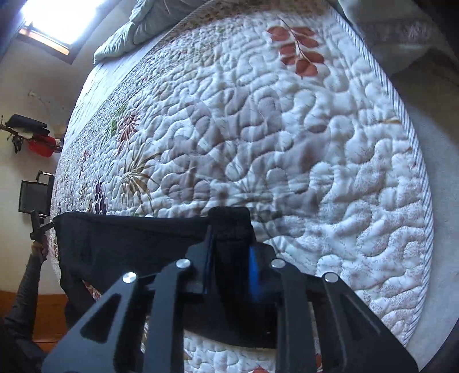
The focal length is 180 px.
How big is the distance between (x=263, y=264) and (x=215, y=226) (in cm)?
4.4

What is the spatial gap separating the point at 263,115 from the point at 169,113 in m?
0.114

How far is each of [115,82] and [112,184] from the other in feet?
1.563

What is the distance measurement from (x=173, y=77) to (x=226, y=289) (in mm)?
248

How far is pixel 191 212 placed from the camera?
14.1 centimetres

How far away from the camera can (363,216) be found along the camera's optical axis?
0.082m

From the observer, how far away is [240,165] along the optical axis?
5.02 inches

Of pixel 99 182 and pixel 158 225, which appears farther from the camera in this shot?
pixel 99 182

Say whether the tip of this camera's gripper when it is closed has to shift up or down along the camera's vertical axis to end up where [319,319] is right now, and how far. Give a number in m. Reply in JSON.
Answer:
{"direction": "down", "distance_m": 0.019}

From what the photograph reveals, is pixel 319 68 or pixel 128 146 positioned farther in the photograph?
pixel 128 146

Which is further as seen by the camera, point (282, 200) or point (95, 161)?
point (95, 161)

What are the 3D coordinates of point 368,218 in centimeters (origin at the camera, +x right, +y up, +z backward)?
(8.2, -1.8, -8.0)

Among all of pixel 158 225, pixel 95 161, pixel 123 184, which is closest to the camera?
pixel 158 225

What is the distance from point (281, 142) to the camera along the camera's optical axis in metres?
0.115

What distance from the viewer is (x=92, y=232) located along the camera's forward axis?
0.216 metres

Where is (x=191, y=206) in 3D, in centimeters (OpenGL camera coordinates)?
(-3.3, -1.5, -14.2)

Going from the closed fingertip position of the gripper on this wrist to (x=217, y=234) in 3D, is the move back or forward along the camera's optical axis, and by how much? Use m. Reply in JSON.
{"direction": "back", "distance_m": 0.021}

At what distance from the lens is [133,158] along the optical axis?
20.2 centimetres

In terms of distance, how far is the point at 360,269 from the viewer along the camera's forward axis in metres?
0.076

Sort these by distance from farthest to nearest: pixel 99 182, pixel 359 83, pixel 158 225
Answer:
pixel 99 182 > pixel 158 225 > pixel 359 83

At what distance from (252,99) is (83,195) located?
16.19 inches

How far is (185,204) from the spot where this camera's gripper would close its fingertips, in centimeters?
4.8

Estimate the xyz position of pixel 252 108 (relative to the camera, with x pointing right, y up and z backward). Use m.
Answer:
(0.018, 0.064, -0.130)

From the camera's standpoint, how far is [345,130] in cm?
9.3

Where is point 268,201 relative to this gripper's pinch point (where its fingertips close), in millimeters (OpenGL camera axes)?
(23, 28, 16)

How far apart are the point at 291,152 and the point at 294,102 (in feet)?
0.132

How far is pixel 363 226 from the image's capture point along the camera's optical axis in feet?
0.264
